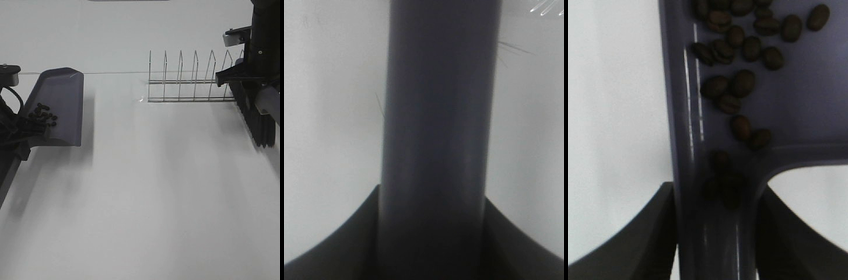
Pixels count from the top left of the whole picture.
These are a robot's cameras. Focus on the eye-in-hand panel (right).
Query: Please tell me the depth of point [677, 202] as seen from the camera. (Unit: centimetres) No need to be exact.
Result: 11
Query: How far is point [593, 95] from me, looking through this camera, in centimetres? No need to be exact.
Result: 19
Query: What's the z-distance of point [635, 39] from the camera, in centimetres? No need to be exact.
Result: 18
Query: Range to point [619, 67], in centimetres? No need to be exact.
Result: 18
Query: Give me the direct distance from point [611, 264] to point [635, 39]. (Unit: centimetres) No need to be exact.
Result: 15
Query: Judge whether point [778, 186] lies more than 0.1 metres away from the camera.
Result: Yes.
